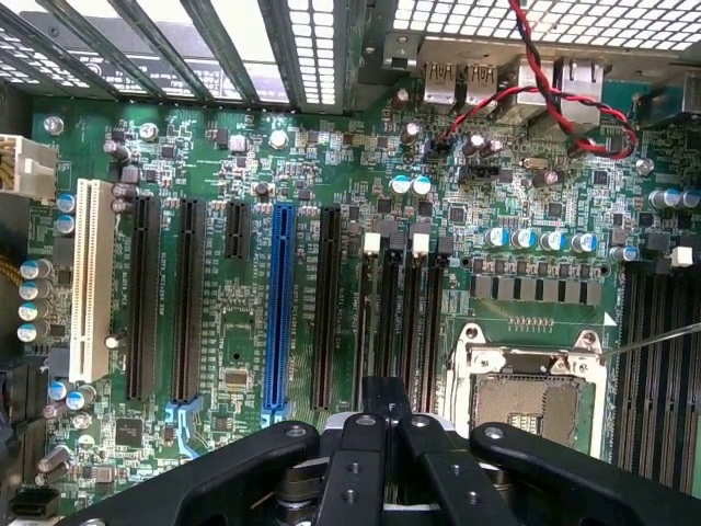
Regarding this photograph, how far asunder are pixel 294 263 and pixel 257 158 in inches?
1.97

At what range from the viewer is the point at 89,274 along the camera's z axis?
0.584 ft

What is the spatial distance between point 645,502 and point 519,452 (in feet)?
0.083

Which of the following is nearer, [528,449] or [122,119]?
[528,449]

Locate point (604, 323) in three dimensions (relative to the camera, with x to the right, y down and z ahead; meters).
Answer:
(0.119, 0.026, 0.200)

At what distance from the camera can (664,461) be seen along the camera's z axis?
0.202m

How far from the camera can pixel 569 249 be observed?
19.9 centimetres

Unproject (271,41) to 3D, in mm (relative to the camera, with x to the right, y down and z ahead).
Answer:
(-24, -68, 129)

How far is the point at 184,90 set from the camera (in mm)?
179

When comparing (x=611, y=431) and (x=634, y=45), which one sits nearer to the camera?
(x=634, y=45)

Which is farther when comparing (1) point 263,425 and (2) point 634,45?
(1) point 263,425

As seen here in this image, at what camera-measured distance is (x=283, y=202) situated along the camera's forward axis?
0.638 feet

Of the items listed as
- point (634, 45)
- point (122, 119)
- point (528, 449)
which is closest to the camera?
point (528, 449)

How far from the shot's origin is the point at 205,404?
0.196 meters

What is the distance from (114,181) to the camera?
0.191 metres

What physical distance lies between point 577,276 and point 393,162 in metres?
0.101

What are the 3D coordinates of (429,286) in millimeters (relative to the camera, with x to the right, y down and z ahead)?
(36, 8, 194)

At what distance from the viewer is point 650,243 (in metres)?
0.195

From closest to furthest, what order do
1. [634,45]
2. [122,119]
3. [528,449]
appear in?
[528,449]
[634,45]
[122,119]

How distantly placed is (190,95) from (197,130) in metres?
0.015

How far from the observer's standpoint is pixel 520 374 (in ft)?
0.649

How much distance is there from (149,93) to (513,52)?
0.496ft

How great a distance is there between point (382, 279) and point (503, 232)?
5.7 cm
